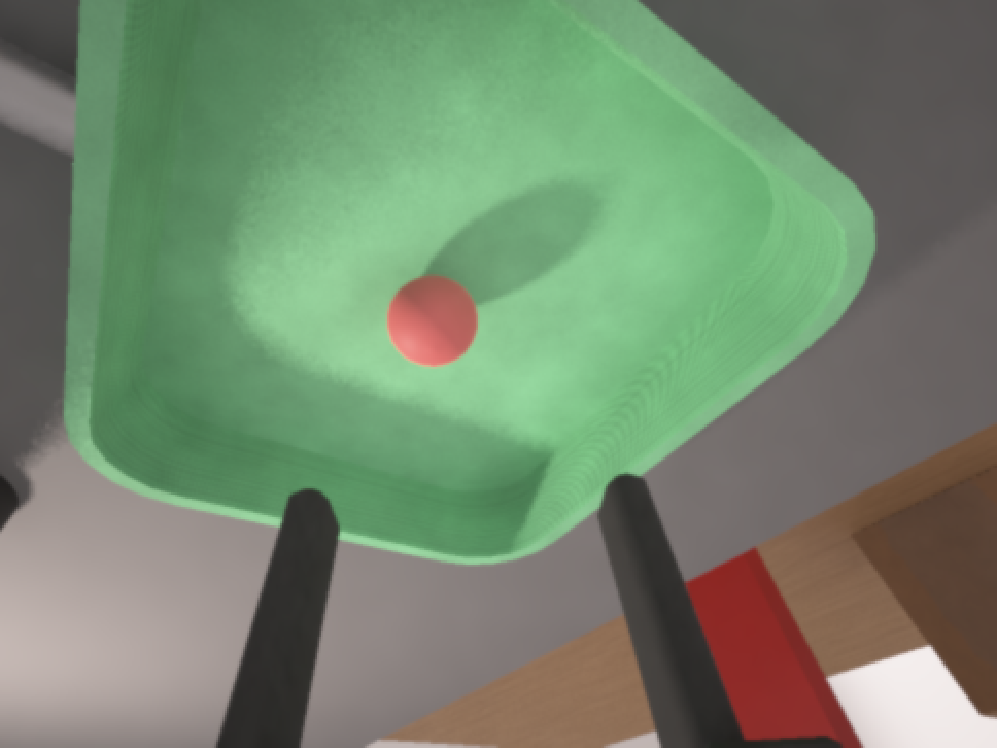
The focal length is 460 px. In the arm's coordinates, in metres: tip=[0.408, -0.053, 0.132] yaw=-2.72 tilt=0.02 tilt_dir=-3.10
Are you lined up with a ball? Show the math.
Ball: at (433, 320)
Where the gripper would land: (459, 343)
Offset right in the picture ≈ -0.009 m
Offset up in the picture ≈ 0.009 m
Picture right, in the arm's axes = (cos(yaw), sin(yaw)) = (cos(-2.72), sin(-2.72)) = (-0.912, -0.409)
Picture up, in the arm's axes = (-sin(yaw), cos(yaw)) = (0.409, -0.912)
Move = offset right * picture right + offset up * picture up = -0.009 * (-0.912, -0.409) + 0.009 * (0.409, -0.912) = (0.012, -0.005) m
New position = tip + move = (0.408, -0.053) + (0.012, -0.005) = (0.420, -0.058) m
Length of the move = sqrt(0.012^2 + (-0.005)^2) = 0.013 m
Lined up (within 0.02 m)? 0.013 < 0.02, so yes
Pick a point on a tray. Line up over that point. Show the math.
Tray: at (398, 167)
Where the gripper would land: (459, 343)
Offset right in the picture ≈ -0.018 m
Offset up in the picture ≈ 0.051 m
Picture right, in the arm's axes = (cos(yaw), sin(yaw)) = (cos(-2.72), sin(-2.72)) = (-0.912, -0.409)
Picture up, in the arm's axes = (-sin(yaw), cos(yaw)) = (0.409, -0.912)
Move = offset right * picture right + offset up * picture up = -0.018 * (-0.912, -0.409) + 0.051 * (0.409, -0.912) = (0.037, -0.039) m
New position = tip + move = (0.408, -0.053) + (0.037, -0.039) = (0.445, -0.092) m
Length of the move = sqrt(0.037^2 + (-0.039)^2) = 0.054 m
Lined up to begin with (within 0.02 m)? 0.054 >= 0.02, so no
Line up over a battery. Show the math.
Battery: at (7, 85)
Where the gripper would land: (459, 343)
Offset right in the picture ≈ -0.114 m
Offset up in the picture ≈ 0.081 m
Picture right, in the arm's axes = (cos(yaw), sin(yaw)) = (cos(-2.72), sin(-2.72)) = (-0.912, -0.409)
Picture up, in the arm's axes = (-sin(yaw), cos(yaw)) = (0.409, -0.912)
Move = offset right * picture right + offset up * picture up = -0.114 * (-0.912, -0.409) + 0.081 * (0.409, -0.912) = (0.137, -0.027) m
New position = tip + move = (0.408, -0.053) + (0.137, -0.027) = (0.545, -0.080) m
Length of the move = sqrt(0.137^2 + (-0.027)^2) = 0.140 m
Lined up to begin with (within 0.02 m)? 0.140 >= 0.02, so no
